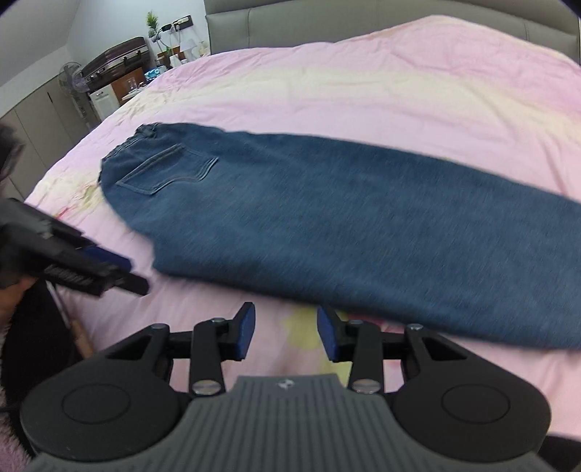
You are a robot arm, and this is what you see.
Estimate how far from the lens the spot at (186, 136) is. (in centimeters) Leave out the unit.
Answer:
44.6
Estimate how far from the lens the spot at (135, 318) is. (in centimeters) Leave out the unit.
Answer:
23.1
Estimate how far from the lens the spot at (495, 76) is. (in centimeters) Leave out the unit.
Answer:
45.6
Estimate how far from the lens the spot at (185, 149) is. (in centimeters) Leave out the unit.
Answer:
41.8
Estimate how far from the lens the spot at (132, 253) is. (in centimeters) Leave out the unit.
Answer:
29.1
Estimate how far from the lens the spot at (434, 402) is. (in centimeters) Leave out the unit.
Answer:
4.9
